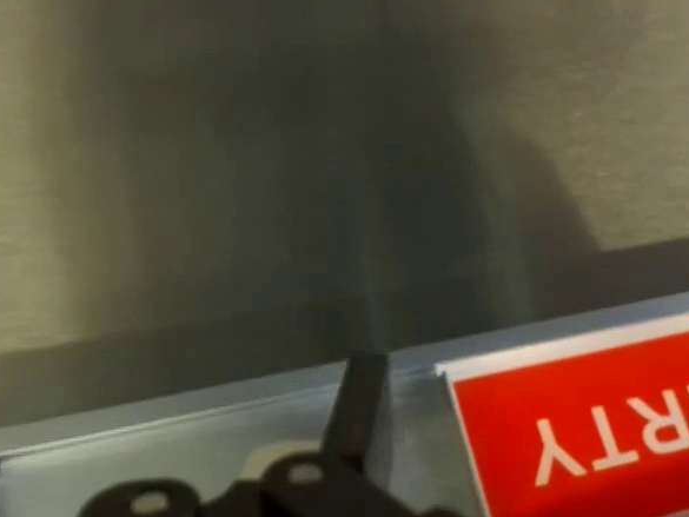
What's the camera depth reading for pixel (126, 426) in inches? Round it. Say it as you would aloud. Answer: Six inches
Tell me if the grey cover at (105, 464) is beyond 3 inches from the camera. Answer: Yes
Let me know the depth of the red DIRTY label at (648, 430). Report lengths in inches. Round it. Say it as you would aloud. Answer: Seven inches
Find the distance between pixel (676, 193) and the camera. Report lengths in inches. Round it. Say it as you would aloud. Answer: Eight inches
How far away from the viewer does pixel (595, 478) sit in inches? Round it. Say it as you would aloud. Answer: Six inches
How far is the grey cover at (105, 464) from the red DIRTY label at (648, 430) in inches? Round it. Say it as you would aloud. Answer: Four inches
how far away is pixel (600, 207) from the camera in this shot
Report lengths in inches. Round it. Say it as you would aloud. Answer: Eight inches
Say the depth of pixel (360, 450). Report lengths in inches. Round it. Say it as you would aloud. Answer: Five inches
